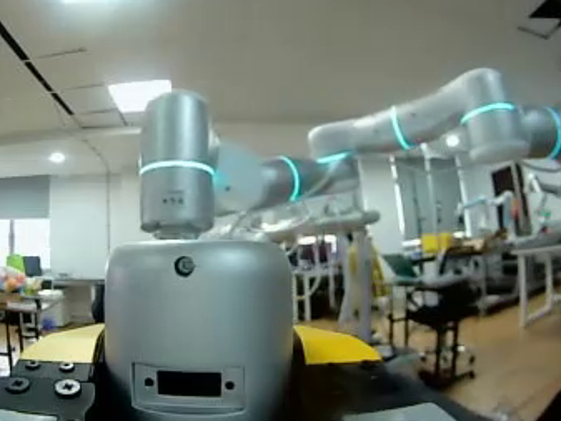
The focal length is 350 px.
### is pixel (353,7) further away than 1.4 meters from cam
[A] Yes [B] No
[A]

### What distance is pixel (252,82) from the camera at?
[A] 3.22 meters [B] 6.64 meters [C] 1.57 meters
[A]

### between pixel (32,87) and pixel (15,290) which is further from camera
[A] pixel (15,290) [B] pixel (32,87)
[B]

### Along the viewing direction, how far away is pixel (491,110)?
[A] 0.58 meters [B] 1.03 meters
[A]

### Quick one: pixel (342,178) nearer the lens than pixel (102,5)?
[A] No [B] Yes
[B]

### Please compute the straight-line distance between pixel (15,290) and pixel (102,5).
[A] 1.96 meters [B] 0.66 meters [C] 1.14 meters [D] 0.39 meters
[A]

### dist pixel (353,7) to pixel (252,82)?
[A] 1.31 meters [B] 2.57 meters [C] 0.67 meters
[A]

